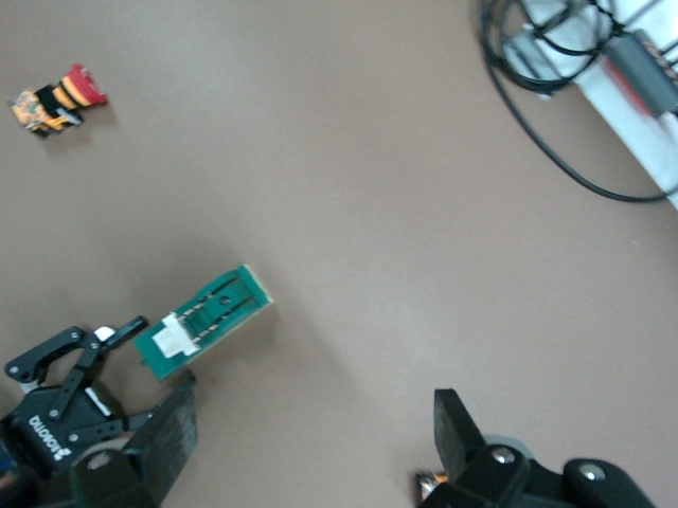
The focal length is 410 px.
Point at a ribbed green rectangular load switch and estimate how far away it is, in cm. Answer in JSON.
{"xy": [234, 296], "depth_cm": 35.6}
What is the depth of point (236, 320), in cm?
35.5
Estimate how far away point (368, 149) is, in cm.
42.4
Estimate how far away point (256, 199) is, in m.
0.412
